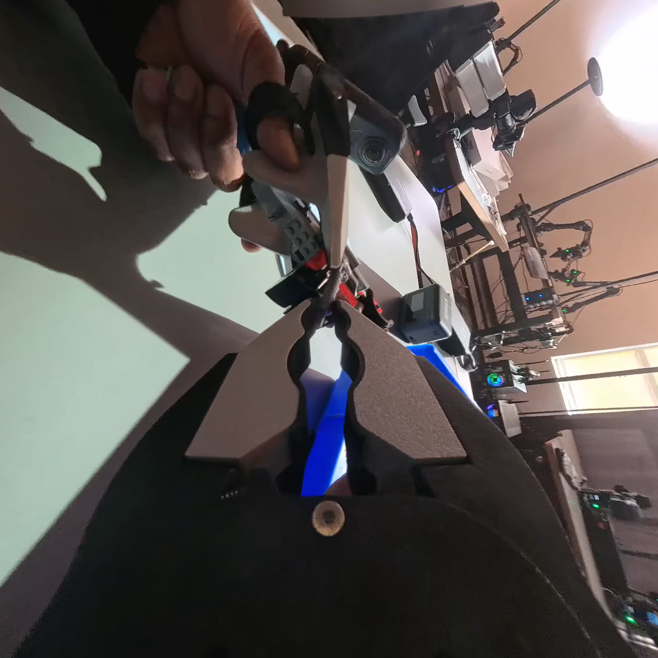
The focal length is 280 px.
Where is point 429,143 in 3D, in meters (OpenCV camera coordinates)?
(0.431, -0.796, 1.187)

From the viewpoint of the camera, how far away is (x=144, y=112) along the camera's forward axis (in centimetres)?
15.7

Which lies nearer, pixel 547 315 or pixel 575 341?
pixel 547 315

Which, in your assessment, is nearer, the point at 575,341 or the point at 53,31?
the point at 53,31

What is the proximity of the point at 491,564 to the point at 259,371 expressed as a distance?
0.228 ft

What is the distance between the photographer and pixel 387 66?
107.2 cm

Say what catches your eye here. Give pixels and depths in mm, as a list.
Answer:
- grey table (71, 356): 140 mm
- model (302, 242): 165 mm

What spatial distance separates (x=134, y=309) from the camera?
0.165 metres

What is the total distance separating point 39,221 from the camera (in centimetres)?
14.4

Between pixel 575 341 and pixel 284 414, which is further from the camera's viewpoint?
pixel 575 341

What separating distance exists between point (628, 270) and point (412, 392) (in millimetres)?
4147

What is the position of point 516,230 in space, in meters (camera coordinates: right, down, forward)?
(2.199, -1.157, 3.241)

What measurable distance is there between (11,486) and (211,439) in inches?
4.79

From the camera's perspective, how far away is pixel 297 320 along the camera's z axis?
11.5 cm

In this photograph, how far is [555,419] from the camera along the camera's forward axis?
2735 millimetres

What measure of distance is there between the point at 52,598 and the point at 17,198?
18.6cm

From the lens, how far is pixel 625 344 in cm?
280.1

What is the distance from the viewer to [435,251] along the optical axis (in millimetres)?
615
